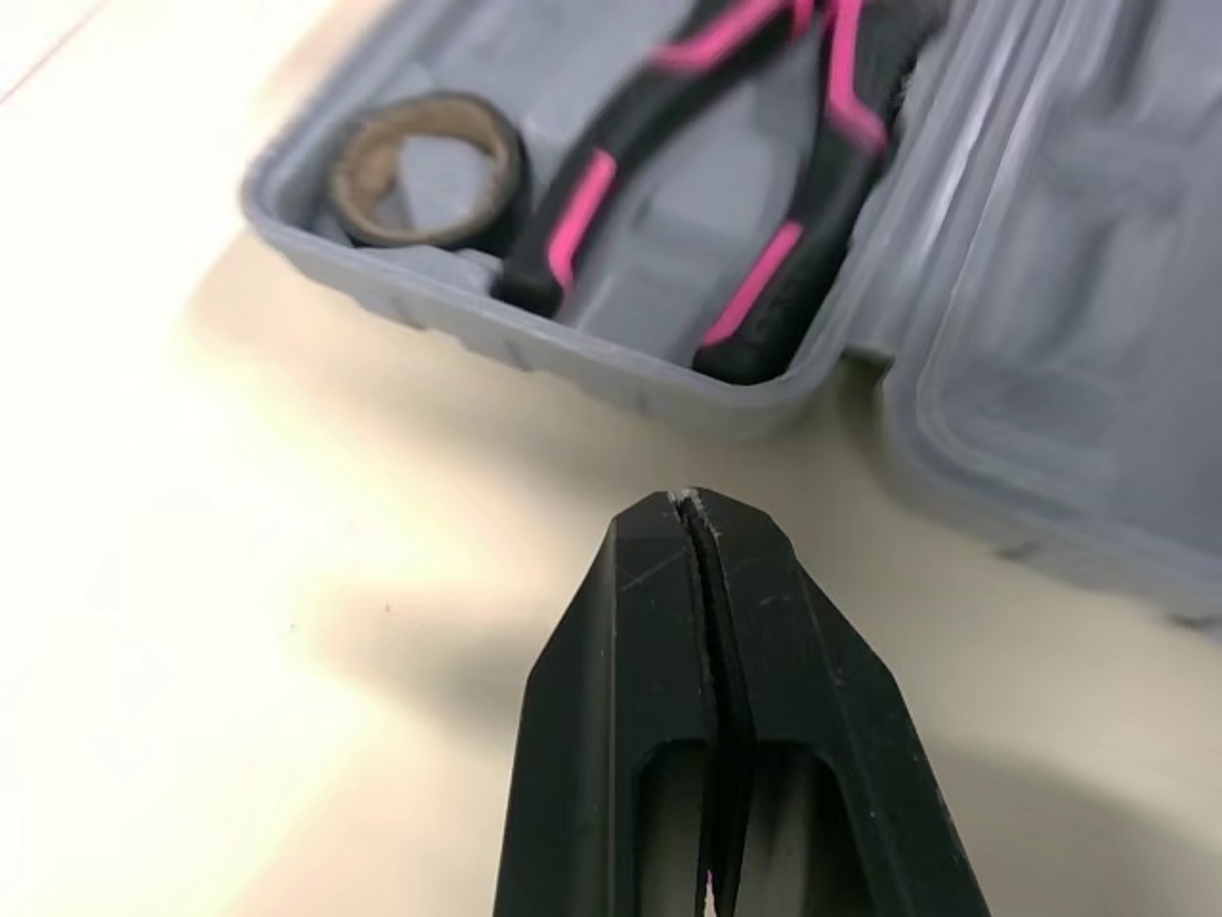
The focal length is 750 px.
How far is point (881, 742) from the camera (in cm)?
5.8
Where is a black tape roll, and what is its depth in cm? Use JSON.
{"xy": [363, 172], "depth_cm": 16.0}
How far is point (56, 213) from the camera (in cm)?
18.9
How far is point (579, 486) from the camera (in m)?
0.136
